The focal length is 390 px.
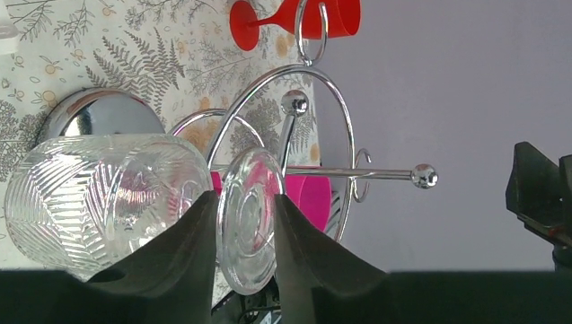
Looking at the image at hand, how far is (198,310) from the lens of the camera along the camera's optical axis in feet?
0.292

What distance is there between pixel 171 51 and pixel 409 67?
50.4cm

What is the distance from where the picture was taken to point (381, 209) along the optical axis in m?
0.903

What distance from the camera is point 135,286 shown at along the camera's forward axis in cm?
6.4

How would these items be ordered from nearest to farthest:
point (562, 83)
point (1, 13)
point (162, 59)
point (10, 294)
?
1. point (10, 294)
2. point (1, 13)
3. point (162, 59)
4. point (562, 83)

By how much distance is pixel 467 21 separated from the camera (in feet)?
2.323

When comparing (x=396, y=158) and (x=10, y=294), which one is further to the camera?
(x=396, y=158)

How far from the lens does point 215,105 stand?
1.736ft

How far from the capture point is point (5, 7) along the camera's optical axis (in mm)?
289

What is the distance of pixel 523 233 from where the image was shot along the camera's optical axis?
2.552 feet

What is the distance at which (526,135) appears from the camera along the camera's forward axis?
725 millimetres

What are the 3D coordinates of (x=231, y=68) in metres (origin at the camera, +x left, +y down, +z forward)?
(0.081, -0.136, 0.555)

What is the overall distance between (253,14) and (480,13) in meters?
0.406

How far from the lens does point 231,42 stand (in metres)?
0.552

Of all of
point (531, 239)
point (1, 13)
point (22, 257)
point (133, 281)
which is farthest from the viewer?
point (531, 239)

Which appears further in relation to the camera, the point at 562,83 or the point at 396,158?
the point at 396,158

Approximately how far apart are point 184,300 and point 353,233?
3.005 feet

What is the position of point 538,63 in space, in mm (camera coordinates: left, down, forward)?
(-427, -168, 683)

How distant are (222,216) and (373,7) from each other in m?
0.741

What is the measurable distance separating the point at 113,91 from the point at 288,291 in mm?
340

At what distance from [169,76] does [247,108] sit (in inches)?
6.62

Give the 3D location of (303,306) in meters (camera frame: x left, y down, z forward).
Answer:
(-0.003, 0.025, 0.067)

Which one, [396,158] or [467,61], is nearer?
[467,61]
